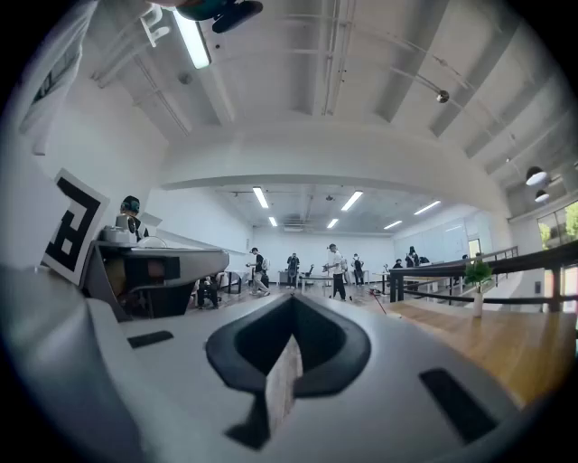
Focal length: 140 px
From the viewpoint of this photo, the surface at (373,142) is 173.8 cm away.
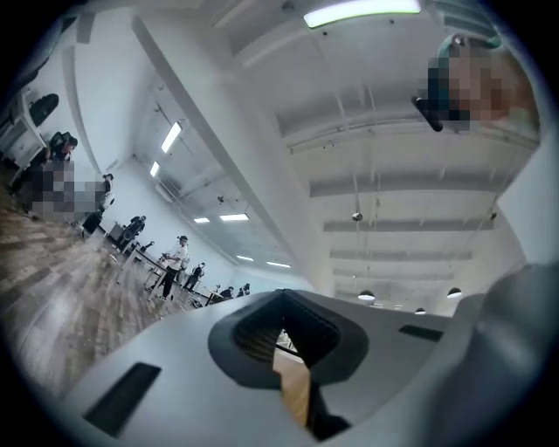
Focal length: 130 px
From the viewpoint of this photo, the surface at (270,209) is 186.8 cm away.
